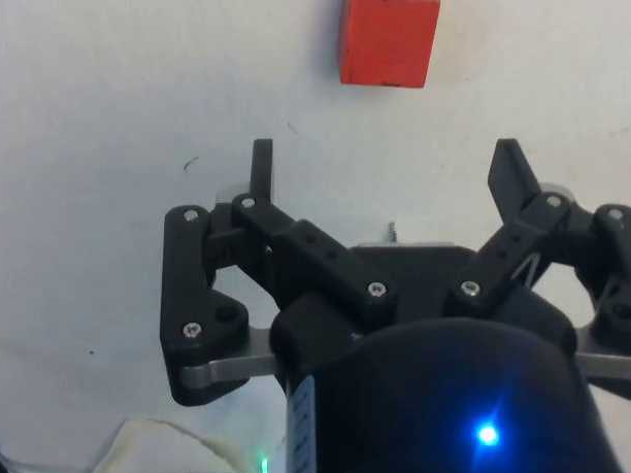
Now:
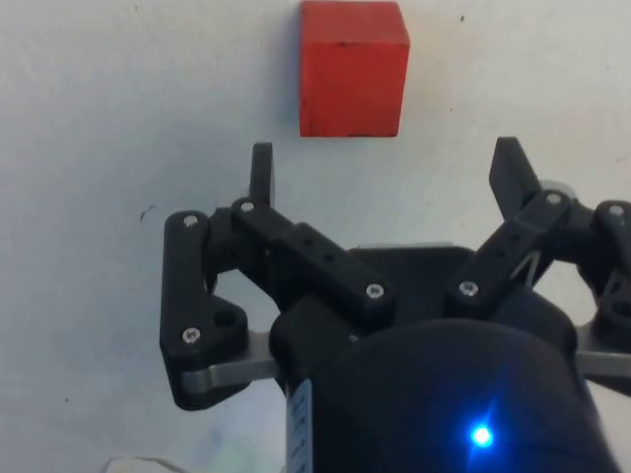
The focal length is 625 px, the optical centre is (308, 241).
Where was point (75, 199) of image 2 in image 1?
[128, 146]
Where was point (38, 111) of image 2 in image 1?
[107, 60]
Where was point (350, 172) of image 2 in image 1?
[375, 134]
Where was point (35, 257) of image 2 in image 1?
[84, 201]
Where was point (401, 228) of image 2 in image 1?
[417, 191]
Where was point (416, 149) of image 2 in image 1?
[434, 115]
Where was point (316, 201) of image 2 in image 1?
[342, 160]
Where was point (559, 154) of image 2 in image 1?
[560, 126]
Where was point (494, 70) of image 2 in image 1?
[507, 44]
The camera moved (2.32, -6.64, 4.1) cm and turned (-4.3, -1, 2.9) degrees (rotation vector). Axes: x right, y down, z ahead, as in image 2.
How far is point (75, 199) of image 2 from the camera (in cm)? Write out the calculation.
Same point in image 1: (128, 146)
Lens distortion: small
Corrected for the turn = (128, 146) rotated by (4.3, 1, -2.9) degrees = (132, 107)
Shift in y = 107 - 199 = -92 px
Pixels from centre = 107 - 241 = -134 px
Depth = (focal length × move down - pixels from centre × move ahead) / shift = (625 × (-6.64) - (-134) × 4.1) / (-92) = (-4150 - (-549.4)) / (-92) = -3600.6 / (-92) = 39.1 cm
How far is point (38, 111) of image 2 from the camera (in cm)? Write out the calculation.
Same point in image 1: (107, 60)
Lens distortion: small
Corrected for the turn = (107, 60) rotated by (4.3, 1, -2.9) degrees = (104, 20)
Shift in y = 20 - 111 = -91 px
Pixels from centre = 20 - 241 = -221 px
Depth = (focal length × move down - pixels from centre × move ahead) / shift = (625 × (-6.64) - (-221) × 4.1) / (-91) = (-4150 - (-906.1)) / (-91) = -3243.9 / (-91) = 35.6 cm
